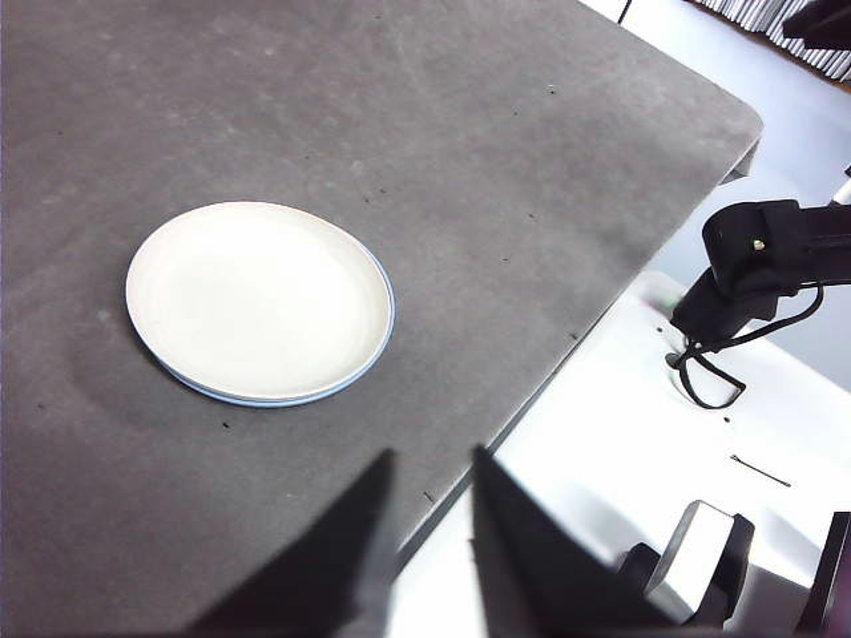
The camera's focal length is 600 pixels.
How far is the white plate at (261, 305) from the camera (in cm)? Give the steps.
Actual size ≈ 21.0 cm
Edge pixels: (128, 304), (392, 304)
Size in pixels = 392 - 128 = 264 px
Depth = focal length · actual size / size in pixels = 600 · 21.0 / 264 = 47.7 cm
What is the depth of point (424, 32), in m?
0.85
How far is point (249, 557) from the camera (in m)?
0.40
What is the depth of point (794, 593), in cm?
46.4
